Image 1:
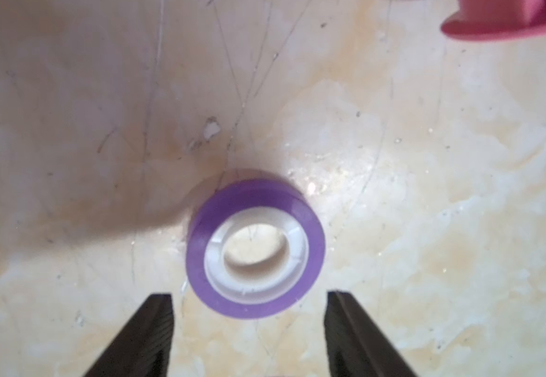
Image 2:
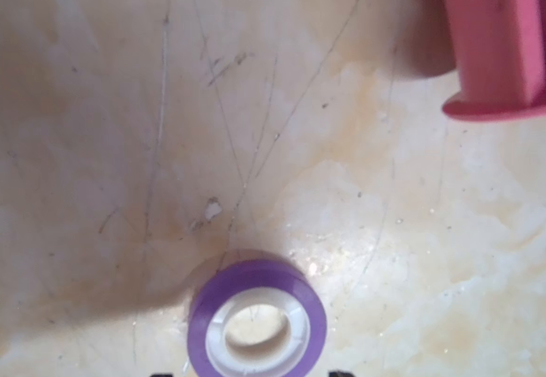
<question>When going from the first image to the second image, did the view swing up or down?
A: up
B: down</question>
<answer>A</answer>
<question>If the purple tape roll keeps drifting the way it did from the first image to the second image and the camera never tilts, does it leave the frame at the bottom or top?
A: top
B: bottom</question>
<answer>B</answer>
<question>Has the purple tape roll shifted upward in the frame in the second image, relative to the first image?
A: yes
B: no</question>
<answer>B</answer>
